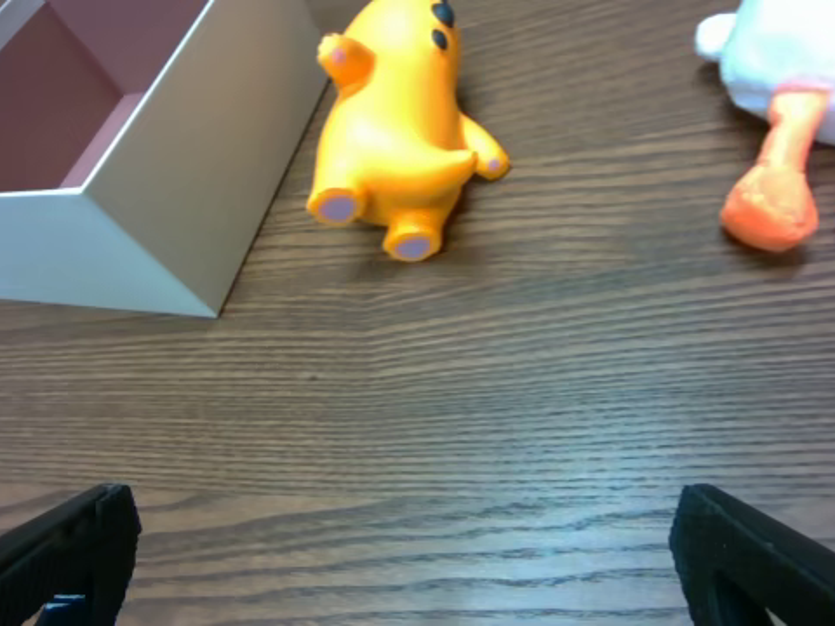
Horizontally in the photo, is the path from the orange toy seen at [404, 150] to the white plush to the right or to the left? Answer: right
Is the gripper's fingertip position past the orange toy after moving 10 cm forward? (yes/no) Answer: no
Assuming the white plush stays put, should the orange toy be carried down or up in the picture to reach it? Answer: up
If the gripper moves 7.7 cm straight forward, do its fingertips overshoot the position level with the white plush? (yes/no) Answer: no
